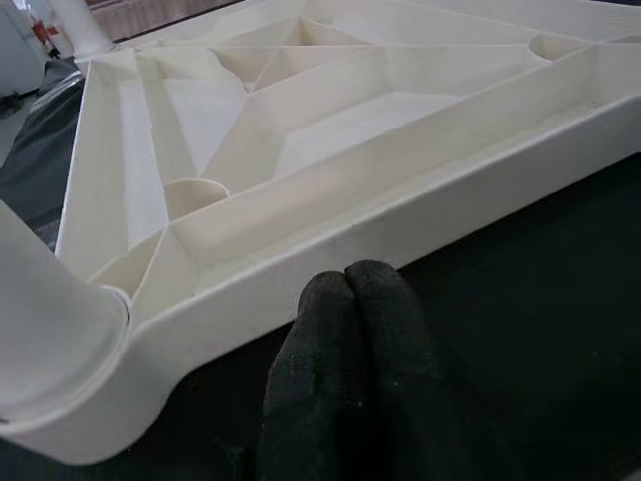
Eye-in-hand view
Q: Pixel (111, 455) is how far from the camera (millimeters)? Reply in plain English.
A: The distance between the lens and pixel (111, 455) is 119 millimeters.
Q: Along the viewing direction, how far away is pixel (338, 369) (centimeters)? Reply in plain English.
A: Measured from the camera, pixel (338, 369) is 6.2 centimeters away.
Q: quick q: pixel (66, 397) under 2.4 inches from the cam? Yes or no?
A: no
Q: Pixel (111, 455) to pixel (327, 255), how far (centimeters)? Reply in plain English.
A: The distance separating pixel (111, 455) and pixel (327, 255) is roughly 8.6 centimeters.
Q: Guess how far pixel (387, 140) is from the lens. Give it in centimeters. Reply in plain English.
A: In this image, the depth of pixel (387, 140) is roughly 15.5 centimeters.
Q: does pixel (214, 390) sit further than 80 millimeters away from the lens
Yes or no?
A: yes
